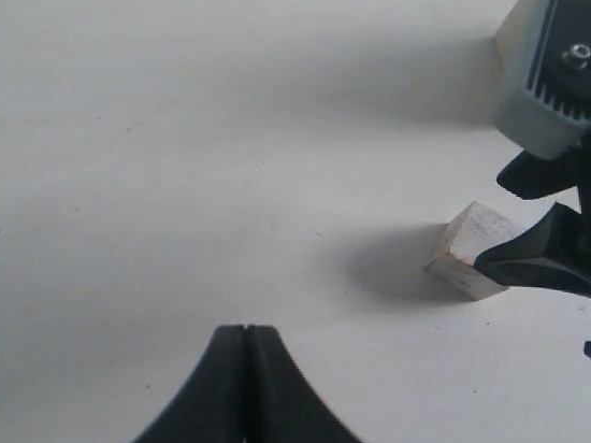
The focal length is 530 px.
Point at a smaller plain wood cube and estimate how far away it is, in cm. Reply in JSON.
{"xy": [477, 229], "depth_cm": 31.2}
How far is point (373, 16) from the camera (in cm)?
41.0
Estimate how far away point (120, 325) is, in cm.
32.7
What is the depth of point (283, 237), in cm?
34.9
